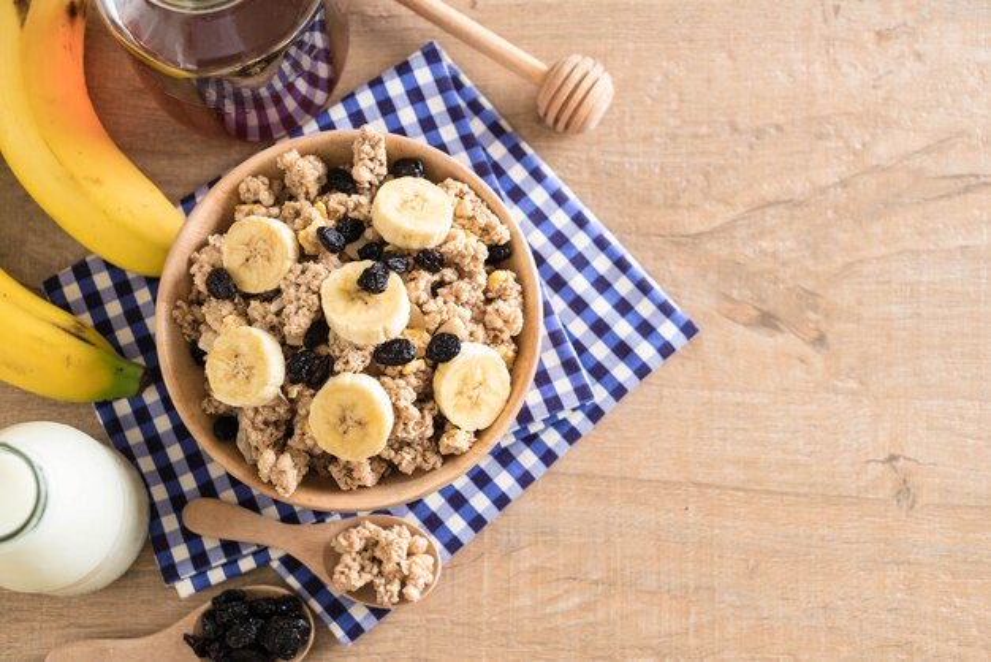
How wide is the granola bowl at (x=330, y=342), so I know how far to open the claw?
A) 1.9 inches
B) 1.1 inches
C) 5.5 inches
D) 3.2 inches
C
How wide is the banana slice at (x=363, y=306), so I know how far to open the claw?
A) 0.9 inches
B) 1.3 inches
B
How wide is the blue and white gingham cloth, so I know how far to open the claw?
A) 8.3 inches
B) 4.0 inches
C) 1.9 inches
D) 0.9 inches
A
How wide is the wooden bowl at (x=193, y=379), so I know how far to open the claw?
A) 2.8 inches
B) 5.5 inches
B
Depth estimate for the granola bowl at (x=330, y=342), please.
A) 24.5 inches
B) 39.3 inches
A
Tell me how far into the scene the banana slice at (x=363, y=306) sits, measured from the camera.
A) 11.2 inches
B) 110.4 inches
C) 51.5 inches
D) 24.0 inches
D
